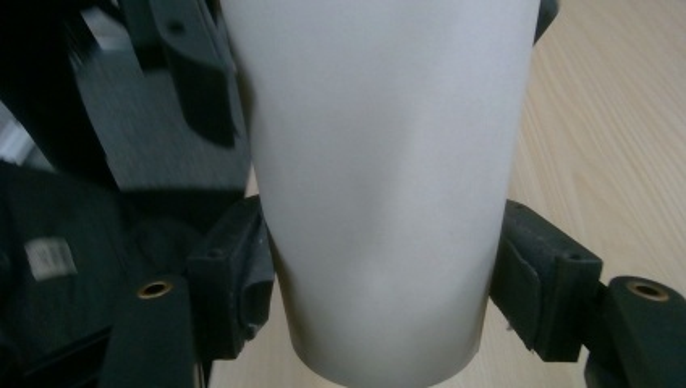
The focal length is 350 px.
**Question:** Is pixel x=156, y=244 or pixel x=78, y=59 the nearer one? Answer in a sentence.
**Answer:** Of pixel x=156, y=244 and pixel x=78, y=59, the shallower in depth is pixel x=156, y=244.

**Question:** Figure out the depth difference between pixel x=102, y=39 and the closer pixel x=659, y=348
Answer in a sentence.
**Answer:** The difference in camera distance, pixel x=102, y=39 minus pixel x=659, y=348, is 122.6 cm.

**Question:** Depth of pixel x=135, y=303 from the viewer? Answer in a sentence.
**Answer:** The depth of pixel x=135, y=303 is 6.3 cm.

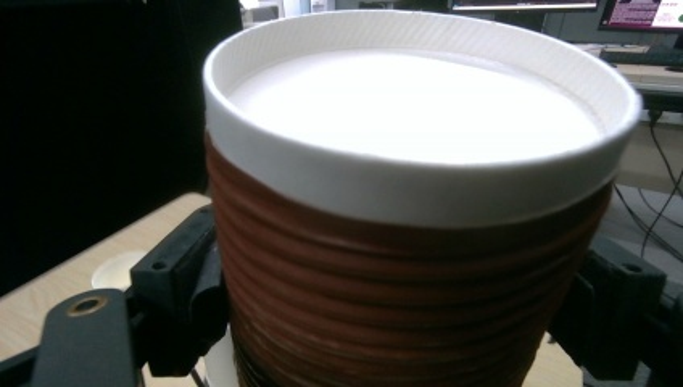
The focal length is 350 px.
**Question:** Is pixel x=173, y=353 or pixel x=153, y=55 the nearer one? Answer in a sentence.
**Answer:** Of pixel x=173, y=353 and pixel x=153, y=55, the shallower in depth is pixel x=173, y=353.

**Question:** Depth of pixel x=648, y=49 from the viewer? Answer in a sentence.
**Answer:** The depth of pixel x=648, y=49 is 143.1 cm.

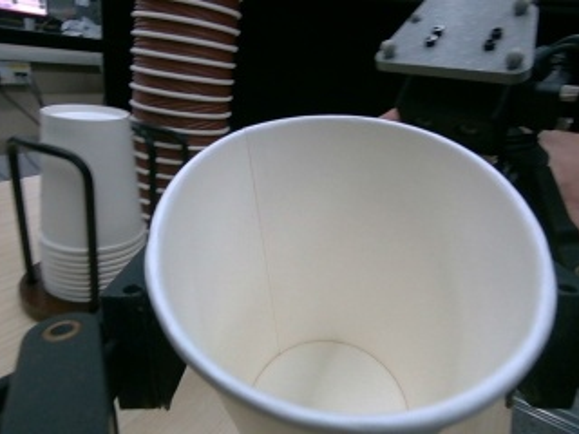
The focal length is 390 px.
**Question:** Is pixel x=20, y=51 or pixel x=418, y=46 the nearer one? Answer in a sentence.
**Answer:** Of pixel x=20, y=51 and pixel x=418, y=46, the shallower in depth is pixel x=418, y=46.

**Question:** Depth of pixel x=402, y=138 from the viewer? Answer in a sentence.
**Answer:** The depth of pixel x=402, y=138 is 9.0 cm.

